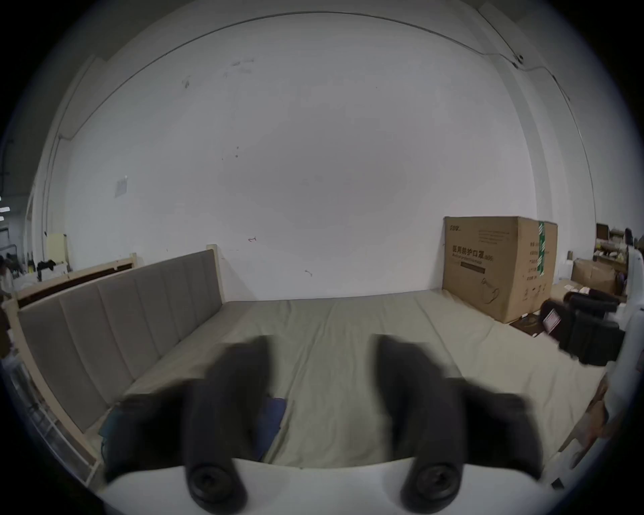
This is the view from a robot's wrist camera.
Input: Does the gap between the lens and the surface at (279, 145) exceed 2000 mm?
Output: No.
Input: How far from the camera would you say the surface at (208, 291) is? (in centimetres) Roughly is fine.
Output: Roughly 95 cm.
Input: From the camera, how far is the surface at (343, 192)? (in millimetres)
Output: Roughly 1070 mm.
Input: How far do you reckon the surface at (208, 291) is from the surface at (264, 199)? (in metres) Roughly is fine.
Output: Roughly 0.63 m.
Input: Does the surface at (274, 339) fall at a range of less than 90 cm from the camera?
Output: Yes.
